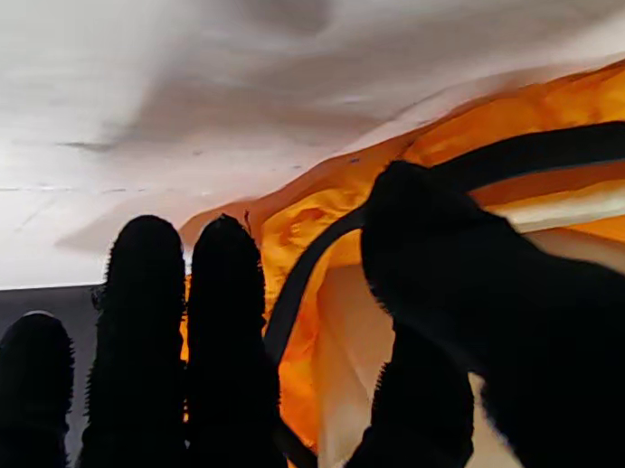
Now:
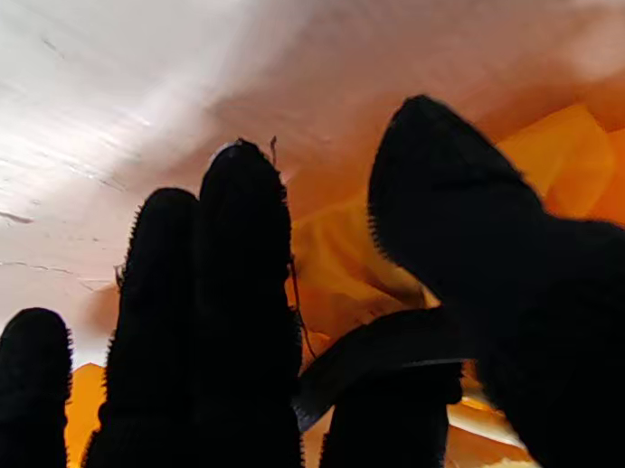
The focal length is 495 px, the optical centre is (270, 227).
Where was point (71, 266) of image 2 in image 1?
[171, 181]
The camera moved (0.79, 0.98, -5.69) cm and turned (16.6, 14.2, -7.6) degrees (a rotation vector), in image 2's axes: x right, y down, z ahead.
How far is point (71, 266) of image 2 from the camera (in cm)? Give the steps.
Same point in image 1: (171, 181)
Lens distortion: small
Without the rotation = (171, 181) rotated by (-16.6, -14.2, 7.6) degrees = (29, 305)
Shift in x = 29 - 71 = -42 px
Pixels from centre = 29 - 270 = -241 px
Depth = (focal length * move right - pixels from centre * move ahead) / shift = (495 * 0.79 - (-241) * (-5.69)) / (-42) = (391.05 - 1371.29) / (-42) = -980.24 / (-42) = 23.3 cm
